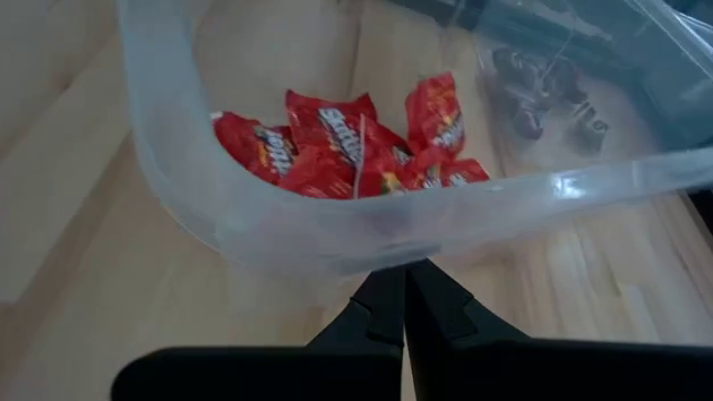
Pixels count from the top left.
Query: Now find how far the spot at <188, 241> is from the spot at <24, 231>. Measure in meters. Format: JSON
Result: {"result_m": 0.075}
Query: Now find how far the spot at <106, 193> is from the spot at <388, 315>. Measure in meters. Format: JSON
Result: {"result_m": 0.202}
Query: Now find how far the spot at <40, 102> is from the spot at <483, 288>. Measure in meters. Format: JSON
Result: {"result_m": 0.304}
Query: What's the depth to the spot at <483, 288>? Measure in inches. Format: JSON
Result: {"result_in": 9.7}
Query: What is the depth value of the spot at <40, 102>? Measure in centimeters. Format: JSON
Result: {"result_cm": 22.4}
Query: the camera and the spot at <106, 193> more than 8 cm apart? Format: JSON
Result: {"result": true}
